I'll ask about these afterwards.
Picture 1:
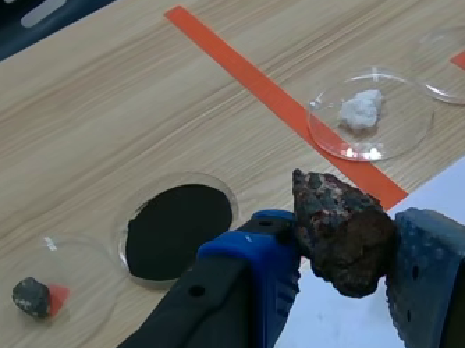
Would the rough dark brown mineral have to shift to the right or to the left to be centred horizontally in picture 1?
left

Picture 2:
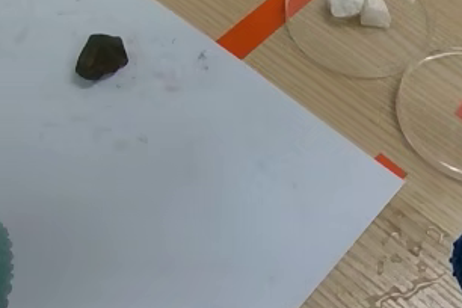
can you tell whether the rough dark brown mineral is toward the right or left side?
left

